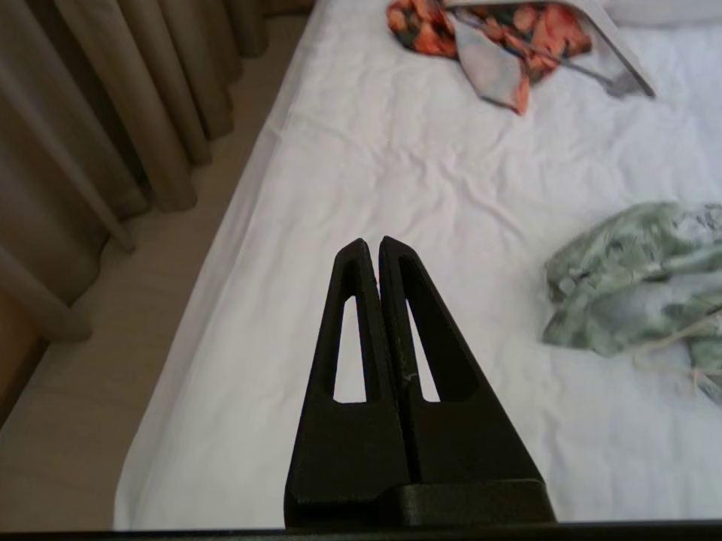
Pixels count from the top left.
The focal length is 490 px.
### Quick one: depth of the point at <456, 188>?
Approx. 77.5 cm.

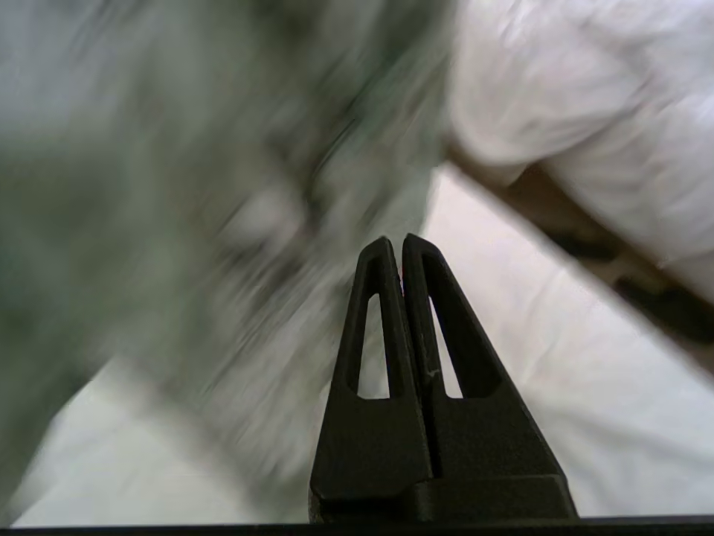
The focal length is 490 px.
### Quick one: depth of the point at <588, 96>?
Approx. 103.9 cm.

